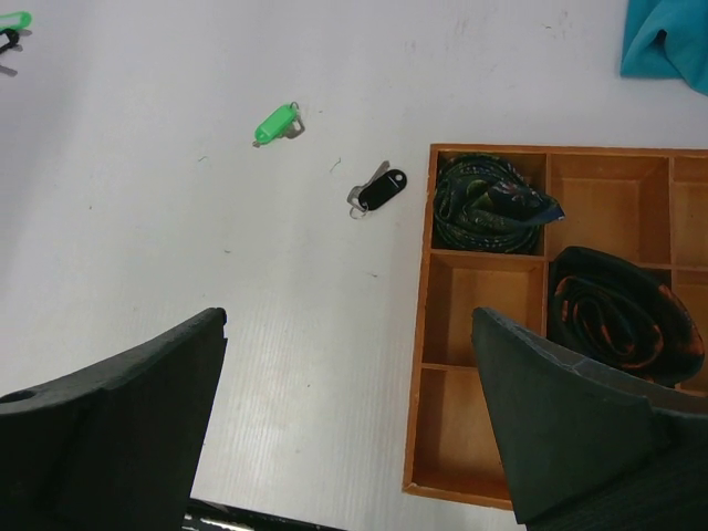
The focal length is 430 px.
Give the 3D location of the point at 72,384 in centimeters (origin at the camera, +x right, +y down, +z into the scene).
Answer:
(-5.4, 2.2, 8.2)

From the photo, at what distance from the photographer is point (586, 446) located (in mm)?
77

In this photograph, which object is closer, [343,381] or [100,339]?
[343,381]

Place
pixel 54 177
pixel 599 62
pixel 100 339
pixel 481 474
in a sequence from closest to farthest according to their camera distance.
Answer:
pixel 481 474 < pixel 599 62 < pixel 100 339 < pixel 54 177

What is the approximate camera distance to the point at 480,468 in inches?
12.88

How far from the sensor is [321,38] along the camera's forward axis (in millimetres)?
431

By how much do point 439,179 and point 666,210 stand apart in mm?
163

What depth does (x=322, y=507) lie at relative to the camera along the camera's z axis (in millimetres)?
346

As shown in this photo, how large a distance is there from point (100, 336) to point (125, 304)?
3.8 centimetres

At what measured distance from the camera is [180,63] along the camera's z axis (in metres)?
0.452

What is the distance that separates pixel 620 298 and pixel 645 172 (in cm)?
12.1

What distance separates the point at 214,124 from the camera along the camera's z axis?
0.431 metres

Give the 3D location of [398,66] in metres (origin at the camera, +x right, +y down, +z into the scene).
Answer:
(0.043, -0.191, 0.411)

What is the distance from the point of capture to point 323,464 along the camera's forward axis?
35.2 cm

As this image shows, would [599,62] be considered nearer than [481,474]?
No

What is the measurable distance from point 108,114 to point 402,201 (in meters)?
0.328

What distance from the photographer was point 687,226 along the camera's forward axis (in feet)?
1.100
